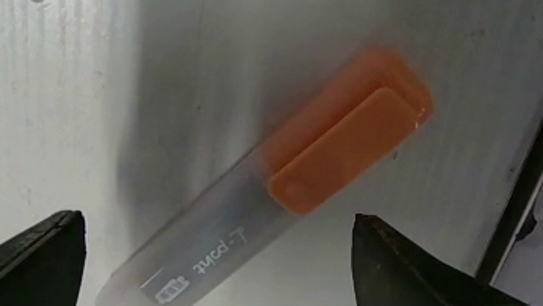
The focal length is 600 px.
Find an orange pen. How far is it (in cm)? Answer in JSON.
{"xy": [374, 102], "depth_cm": 14.0}
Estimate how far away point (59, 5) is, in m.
0.147
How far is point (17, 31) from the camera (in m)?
0.150
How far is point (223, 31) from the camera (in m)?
0.148
